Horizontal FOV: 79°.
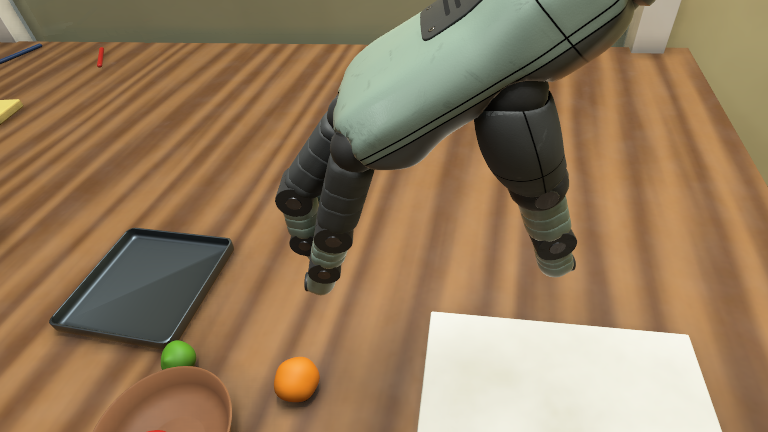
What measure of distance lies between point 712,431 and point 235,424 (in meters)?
0.427

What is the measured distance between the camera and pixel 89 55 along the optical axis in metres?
1.168

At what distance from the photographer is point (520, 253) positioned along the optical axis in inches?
22.43

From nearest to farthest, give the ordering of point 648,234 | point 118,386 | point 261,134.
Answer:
point 118,386, point 648,234, point 261,134

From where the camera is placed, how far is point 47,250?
646mm

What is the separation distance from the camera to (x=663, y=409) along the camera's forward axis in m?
0.416

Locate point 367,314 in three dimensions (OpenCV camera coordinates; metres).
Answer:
(-0.019, 0.111, 0.523)

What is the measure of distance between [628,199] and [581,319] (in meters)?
0.219

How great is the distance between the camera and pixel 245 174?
2.424 feet

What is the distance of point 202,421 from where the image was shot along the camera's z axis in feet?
1.444

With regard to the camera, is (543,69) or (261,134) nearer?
(543,69)

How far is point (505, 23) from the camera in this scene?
0.165m

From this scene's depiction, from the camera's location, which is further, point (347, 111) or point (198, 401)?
point (198, 401)

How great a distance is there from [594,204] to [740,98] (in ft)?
2.249

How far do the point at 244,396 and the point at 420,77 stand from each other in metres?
0.399

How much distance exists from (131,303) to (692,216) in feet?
2.312

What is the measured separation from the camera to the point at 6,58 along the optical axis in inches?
46.39

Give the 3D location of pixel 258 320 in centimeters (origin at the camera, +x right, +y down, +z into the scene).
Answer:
(-14.3, 11.9, 52.9)

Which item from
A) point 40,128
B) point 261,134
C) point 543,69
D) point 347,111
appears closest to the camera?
point 543,69

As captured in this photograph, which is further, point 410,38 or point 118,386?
point 118,386

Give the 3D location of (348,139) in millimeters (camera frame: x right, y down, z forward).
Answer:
(-15, -32, 194)

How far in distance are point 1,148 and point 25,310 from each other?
468mm

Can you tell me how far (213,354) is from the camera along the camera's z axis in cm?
50.2
